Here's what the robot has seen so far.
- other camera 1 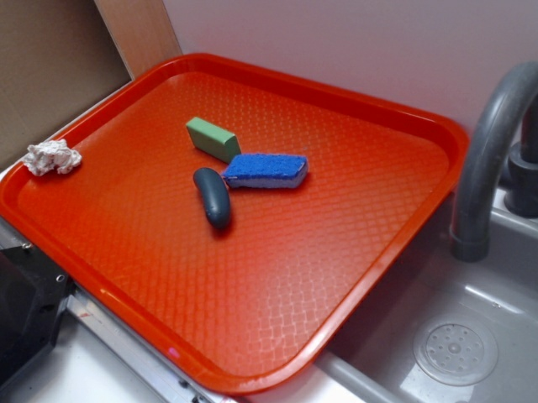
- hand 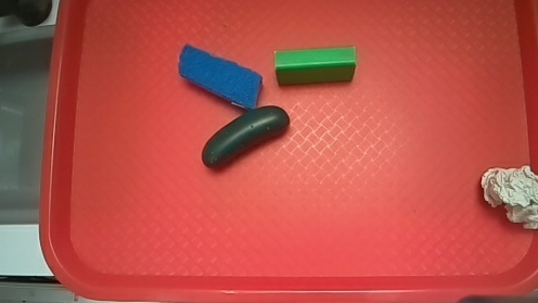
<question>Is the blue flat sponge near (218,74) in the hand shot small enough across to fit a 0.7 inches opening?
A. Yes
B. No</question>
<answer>B.</answer>
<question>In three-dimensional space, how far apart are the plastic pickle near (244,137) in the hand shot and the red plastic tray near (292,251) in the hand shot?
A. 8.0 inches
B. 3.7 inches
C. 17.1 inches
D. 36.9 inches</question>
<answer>B.</answer>
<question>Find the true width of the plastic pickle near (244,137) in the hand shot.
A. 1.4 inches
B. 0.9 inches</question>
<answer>B.</answer>
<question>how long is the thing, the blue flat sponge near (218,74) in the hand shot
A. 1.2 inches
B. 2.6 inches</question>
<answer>B.</answer>
